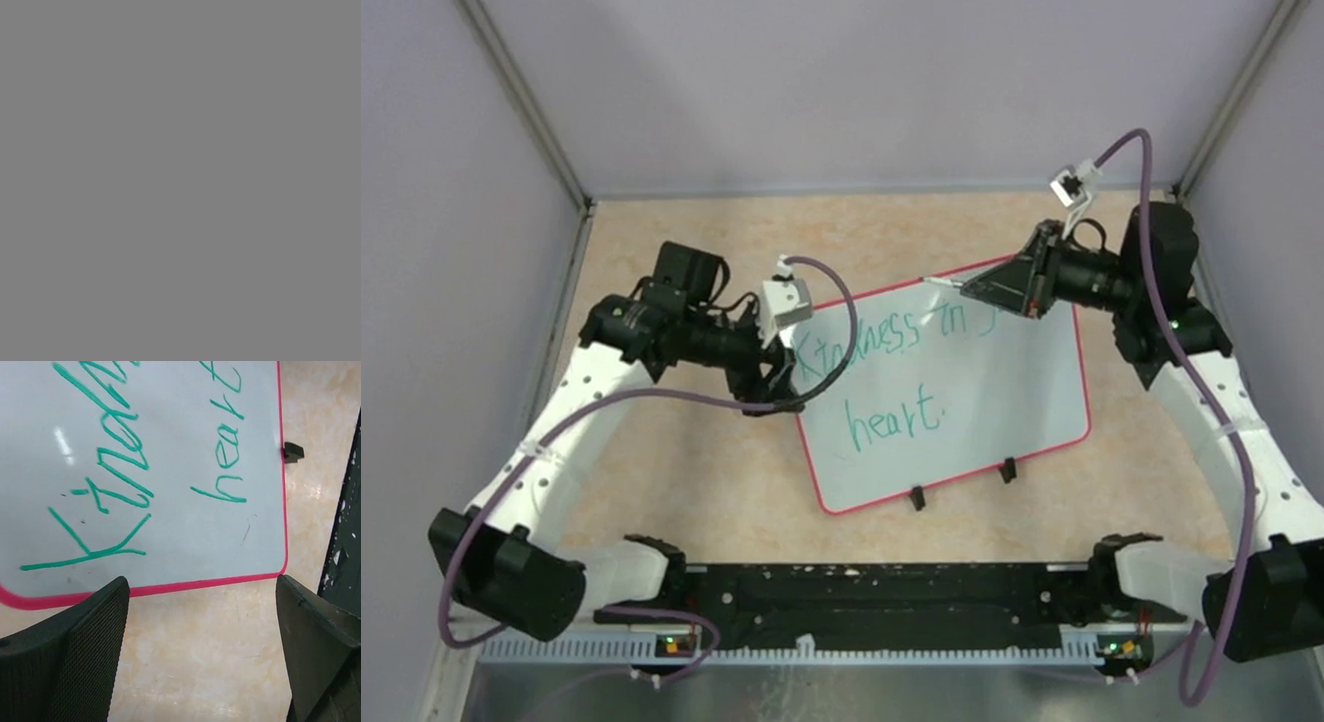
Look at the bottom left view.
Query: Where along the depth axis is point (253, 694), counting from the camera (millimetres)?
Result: The camera is 373 millimetres from point (253, 694).
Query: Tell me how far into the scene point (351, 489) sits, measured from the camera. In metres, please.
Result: The camera is 0.394 metres from point (351, 489).
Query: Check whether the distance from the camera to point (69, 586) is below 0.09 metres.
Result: no
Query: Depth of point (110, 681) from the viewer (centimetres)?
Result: Roughly 12.1 centimetres.
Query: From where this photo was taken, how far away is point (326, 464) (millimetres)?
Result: Point (326, 464) sits about 396 millimetres away.
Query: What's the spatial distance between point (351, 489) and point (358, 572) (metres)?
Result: 0.104 metres or so.
